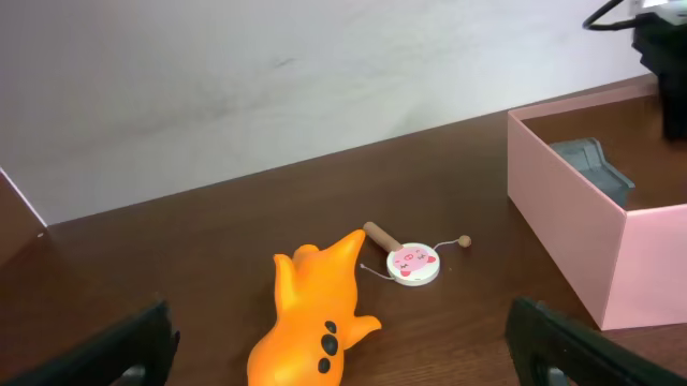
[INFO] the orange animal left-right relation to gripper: Left
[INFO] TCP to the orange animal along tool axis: 7.6 centimeters
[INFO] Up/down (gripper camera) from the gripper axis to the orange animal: Down
